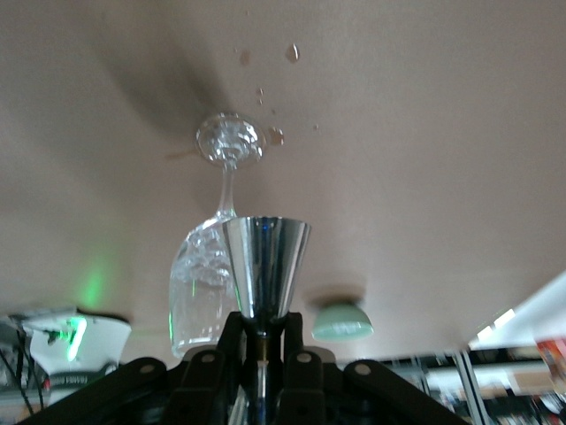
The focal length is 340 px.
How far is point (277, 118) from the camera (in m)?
0.312
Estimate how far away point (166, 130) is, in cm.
31.9
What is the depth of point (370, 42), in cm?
25.6
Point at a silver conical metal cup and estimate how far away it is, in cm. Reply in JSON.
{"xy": [266, 247], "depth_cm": 14.0}
